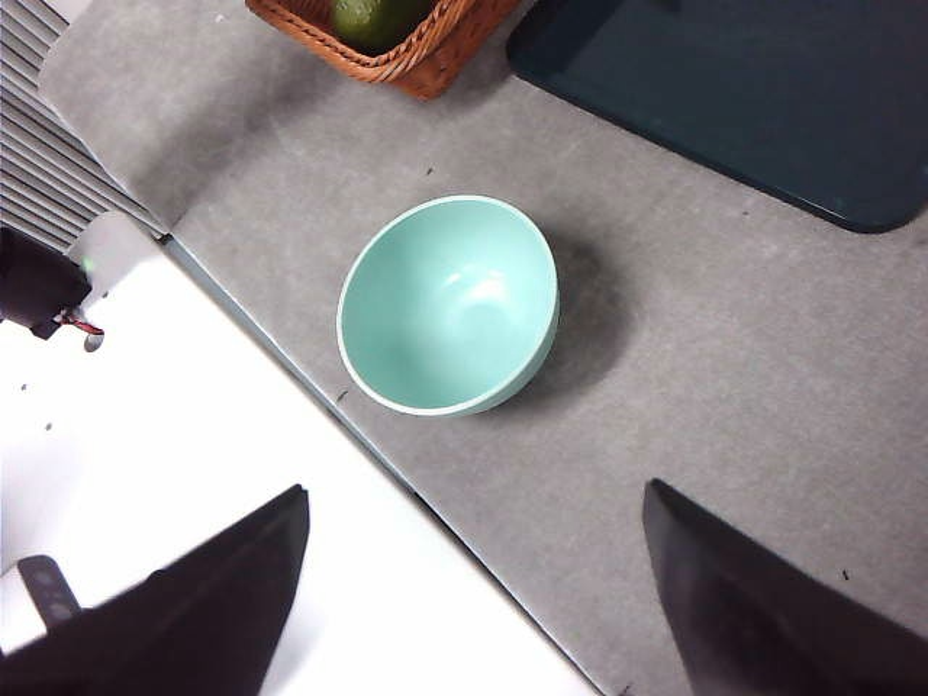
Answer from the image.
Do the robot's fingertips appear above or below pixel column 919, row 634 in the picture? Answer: above
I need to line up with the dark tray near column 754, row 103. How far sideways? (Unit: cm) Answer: 15.3 to the right
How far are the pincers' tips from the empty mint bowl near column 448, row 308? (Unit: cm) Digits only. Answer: 26.6
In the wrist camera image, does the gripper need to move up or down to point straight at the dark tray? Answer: up
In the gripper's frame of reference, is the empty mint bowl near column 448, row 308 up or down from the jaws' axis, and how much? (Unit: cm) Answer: 4.6 down
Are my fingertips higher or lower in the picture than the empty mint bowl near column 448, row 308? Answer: lower
